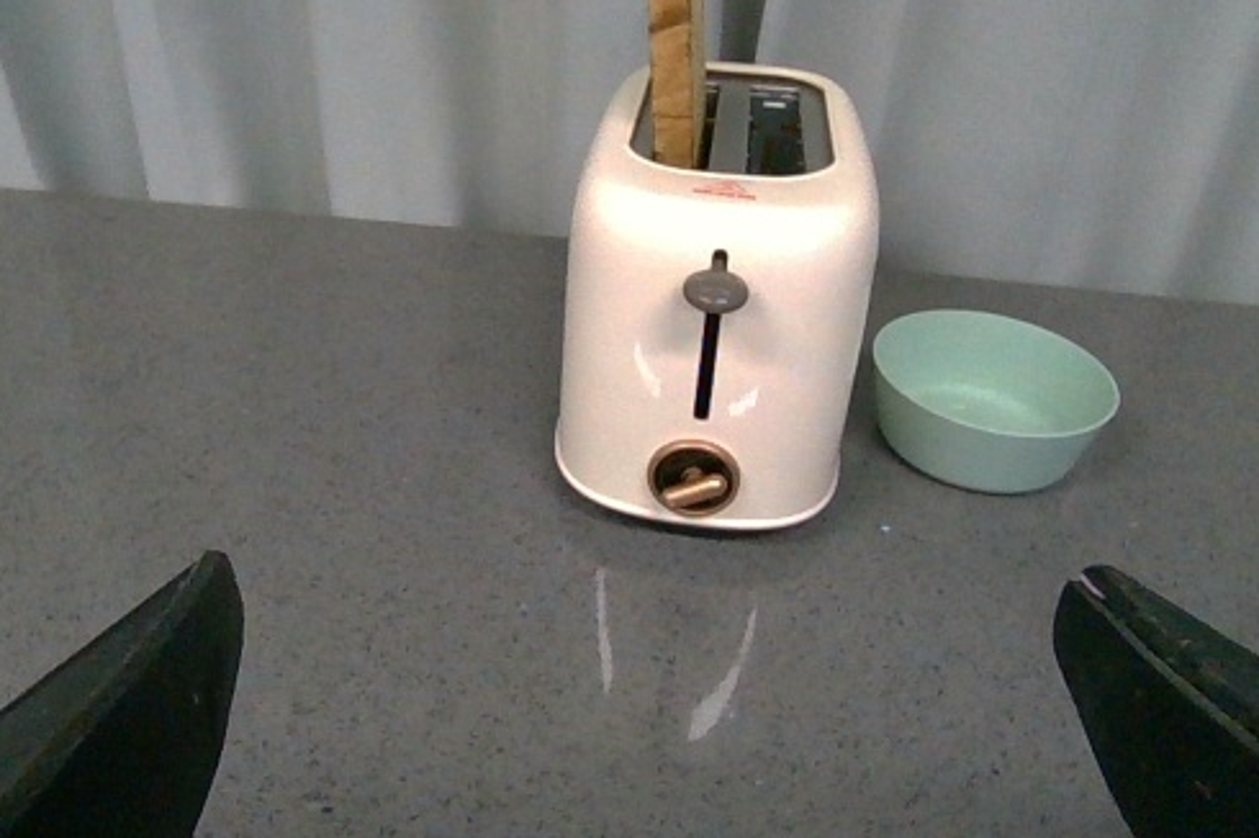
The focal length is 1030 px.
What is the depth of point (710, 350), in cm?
39.6
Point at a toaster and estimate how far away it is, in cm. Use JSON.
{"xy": [718, 276], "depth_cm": 37.5}
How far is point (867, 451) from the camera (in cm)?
53.1
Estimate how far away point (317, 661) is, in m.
0.40
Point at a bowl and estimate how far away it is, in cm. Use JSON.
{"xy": [993, 404], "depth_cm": 57.1}
